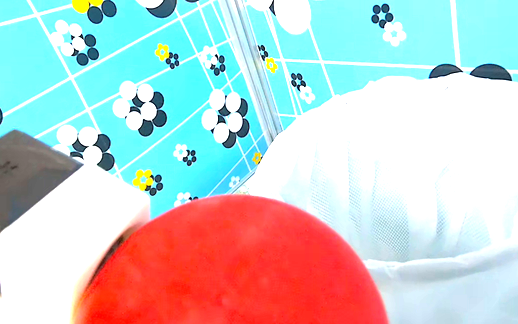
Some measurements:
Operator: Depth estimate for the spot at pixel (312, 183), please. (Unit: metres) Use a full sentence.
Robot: The image puts the spot at pixel (312, 183) at a depth of 0.385m.
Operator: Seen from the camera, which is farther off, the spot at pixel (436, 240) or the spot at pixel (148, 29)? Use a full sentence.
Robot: Comparing how far the spot at pixel (436, 240) and the spot at pixel (148, 29) are from the camera, the farther is the spot at pixel (148, 29).
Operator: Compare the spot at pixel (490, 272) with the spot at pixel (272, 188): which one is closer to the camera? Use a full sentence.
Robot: From the camera's viewpoint, the closer of the spot at pixel (490, 272) and the spot at pixel (272, 188) is the spot at pixel (490, 272).
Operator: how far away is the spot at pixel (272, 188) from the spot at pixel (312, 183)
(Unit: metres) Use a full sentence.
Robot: The vector from the spot at pixel (312, 183) to the spot at pixel (272, 188) has a length of 0.087m.
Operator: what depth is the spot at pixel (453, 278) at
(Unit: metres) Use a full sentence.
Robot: The range from the camera to the spot at pixel (453, 278) is 0.200m.
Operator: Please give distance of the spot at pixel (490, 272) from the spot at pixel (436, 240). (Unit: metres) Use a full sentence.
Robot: The spot at pixel (490, 272) and the spot at pixel (436, 240) are 0.255m apart.
